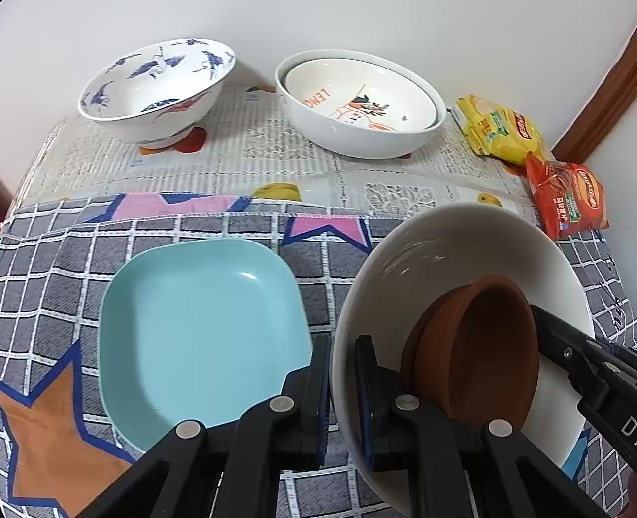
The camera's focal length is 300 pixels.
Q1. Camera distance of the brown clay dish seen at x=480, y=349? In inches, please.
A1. It's about 4.6 in away.

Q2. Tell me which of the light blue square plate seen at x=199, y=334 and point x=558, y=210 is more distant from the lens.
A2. Point x=558, y=210 is the farther one.

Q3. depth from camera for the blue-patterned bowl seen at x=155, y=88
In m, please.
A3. 0.307 m or so.

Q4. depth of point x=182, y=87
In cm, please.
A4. Roughly 31.7 cm.

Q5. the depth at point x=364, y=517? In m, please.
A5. It's 0.155 m away.

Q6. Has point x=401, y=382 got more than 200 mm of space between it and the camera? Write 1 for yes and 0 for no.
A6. 0

